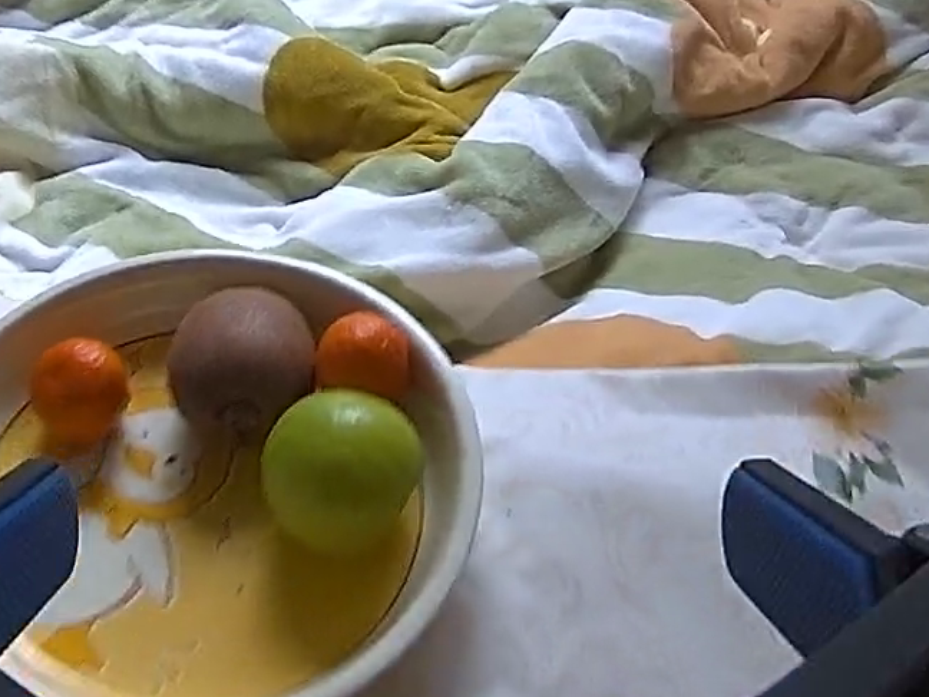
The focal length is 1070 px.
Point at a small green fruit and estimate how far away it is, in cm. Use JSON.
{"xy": [341, 466], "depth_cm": 31.5}
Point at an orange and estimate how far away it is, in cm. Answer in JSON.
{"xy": [364, 350], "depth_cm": 35.5}
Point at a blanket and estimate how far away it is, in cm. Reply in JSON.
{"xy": [595, 98], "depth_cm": 74.7}
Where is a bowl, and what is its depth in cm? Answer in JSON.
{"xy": [134, 299], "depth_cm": 40.1}
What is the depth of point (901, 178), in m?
0.75
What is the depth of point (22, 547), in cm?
11.0
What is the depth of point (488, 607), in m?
0.33
